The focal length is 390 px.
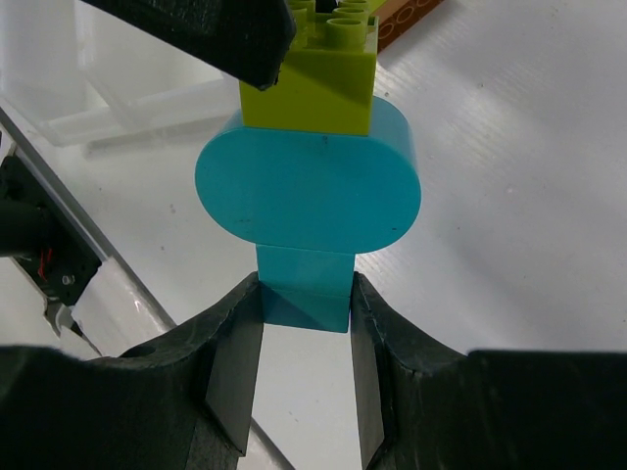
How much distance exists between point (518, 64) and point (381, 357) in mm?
244

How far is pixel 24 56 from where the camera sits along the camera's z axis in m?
0.35

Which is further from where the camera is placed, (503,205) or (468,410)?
(503,205)

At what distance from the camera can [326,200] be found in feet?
0.35

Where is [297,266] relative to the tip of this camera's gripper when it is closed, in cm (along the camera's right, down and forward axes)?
(-0.2, -0.7, -2.2)

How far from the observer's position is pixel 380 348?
78 millimetres

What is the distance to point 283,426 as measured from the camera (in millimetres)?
322

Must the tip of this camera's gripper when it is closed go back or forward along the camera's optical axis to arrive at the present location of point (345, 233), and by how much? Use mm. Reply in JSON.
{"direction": "back", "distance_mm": 38}

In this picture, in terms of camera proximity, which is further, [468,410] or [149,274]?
[149,274]

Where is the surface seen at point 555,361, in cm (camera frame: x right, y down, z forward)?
(2.1, 1.1, 3.4)

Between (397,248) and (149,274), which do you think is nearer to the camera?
(397,248)

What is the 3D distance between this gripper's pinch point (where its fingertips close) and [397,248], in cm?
14.3

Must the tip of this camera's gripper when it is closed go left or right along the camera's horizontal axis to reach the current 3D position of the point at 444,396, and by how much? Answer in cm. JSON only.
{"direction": "right", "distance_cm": 1.9}

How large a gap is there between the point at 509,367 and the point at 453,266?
9.49 inches

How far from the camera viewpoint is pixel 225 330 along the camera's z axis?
9.0 cm

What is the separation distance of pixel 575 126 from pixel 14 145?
1.897ft

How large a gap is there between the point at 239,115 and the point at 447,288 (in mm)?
207

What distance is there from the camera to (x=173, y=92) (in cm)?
30.2

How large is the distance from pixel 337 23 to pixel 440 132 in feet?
0.64

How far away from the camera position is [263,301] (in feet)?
0.45

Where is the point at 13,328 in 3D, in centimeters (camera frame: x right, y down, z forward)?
(-39.0, 12.2, 48.2)

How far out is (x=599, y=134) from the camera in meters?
0.23

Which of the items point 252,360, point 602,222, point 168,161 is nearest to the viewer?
point 252,360

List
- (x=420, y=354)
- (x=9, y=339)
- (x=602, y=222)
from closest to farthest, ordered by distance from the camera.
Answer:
(x=420, y=354), (x=602, y=222), (x=9, y=339)

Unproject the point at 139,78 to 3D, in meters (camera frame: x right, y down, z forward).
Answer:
(-0.157, -0.133, 0.330)

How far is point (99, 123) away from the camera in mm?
352

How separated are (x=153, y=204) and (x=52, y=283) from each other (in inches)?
6.62
